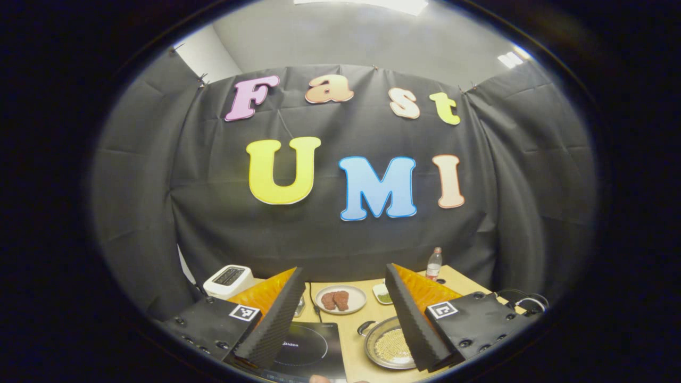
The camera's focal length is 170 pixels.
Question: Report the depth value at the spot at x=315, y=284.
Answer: 72.9 cm.

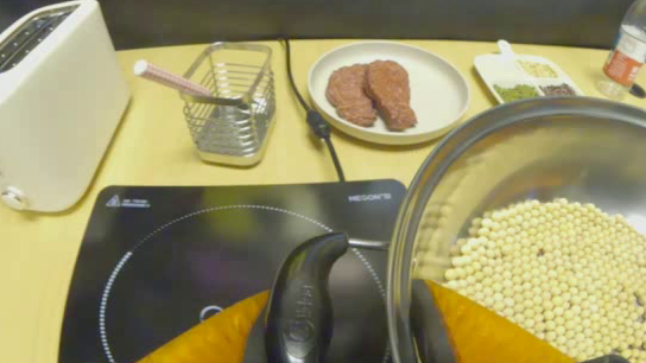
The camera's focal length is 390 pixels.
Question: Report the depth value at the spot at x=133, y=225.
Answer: 30.4 cm.

